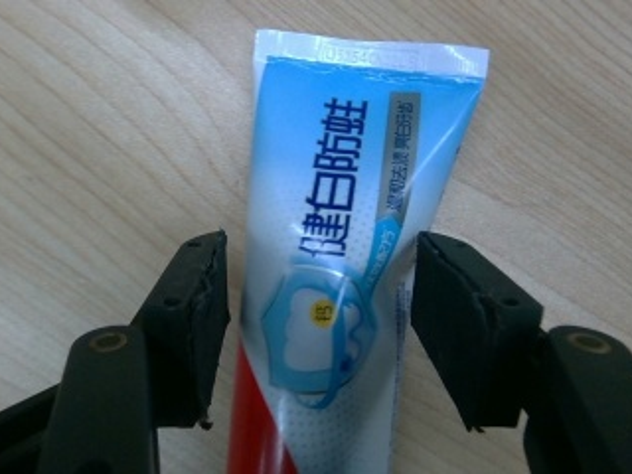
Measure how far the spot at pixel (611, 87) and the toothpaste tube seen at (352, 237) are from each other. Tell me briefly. Around 9.0 cm.
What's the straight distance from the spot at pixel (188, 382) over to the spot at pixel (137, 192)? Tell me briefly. Around 6.5 cm.
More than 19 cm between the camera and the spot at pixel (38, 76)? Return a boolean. False
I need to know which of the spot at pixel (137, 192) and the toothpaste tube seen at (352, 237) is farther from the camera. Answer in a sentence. The farther one is the spot at pixel (137, 192).
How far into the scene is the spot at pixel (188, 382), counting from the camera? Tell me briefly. About 7.0 cm.
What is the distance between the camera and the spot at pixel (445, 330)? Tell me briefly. 8.4 cm or so.
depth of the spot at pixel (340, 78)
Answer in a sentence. Its depth is about 10.8 cm.
